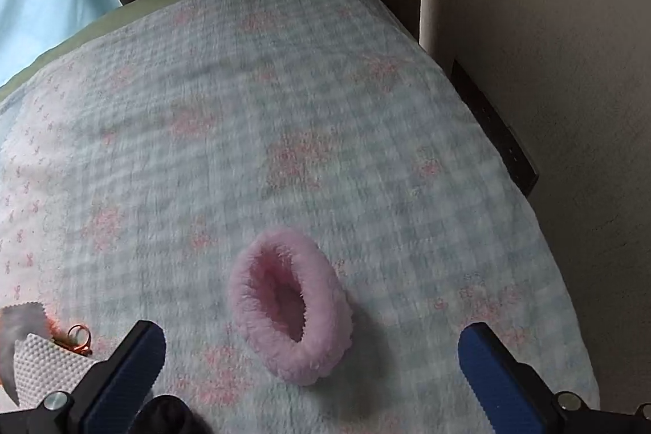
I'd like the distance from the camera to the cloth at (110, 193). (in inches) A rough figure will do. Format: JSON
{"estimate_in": 11}
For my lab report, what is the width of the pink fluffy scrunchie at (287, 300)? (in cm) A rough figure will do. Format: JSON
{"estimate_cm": 5}
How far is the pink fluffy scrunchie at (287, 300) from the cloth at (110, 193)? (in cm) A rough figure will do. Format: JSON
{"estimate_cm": 21}
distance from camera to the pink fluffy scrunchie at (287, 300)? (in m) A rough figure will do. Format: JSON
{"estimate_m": 0.17}
